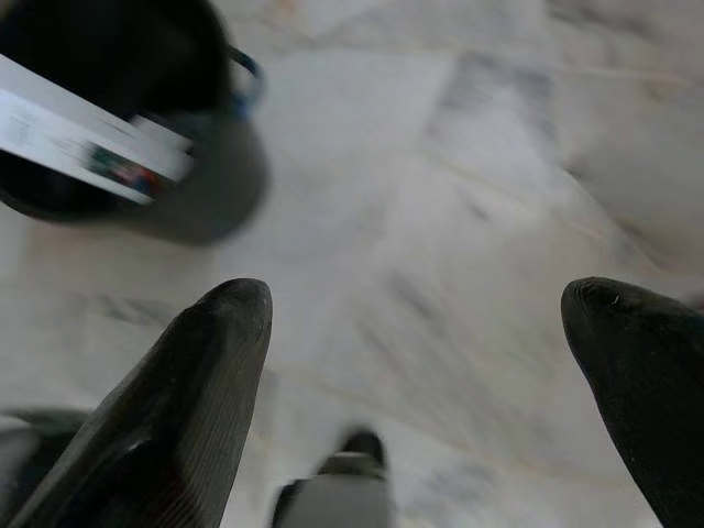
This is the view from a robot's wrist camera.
Seen from the camera, the spot at [352, 443] lies at a depth of 0.63 m.
The distance between the camera and the spot at [508, 443] comes out to 0.61 m.
The direct distance between the spot at [195, 363] and the spot at [352, 443] works out to 0.62 m.
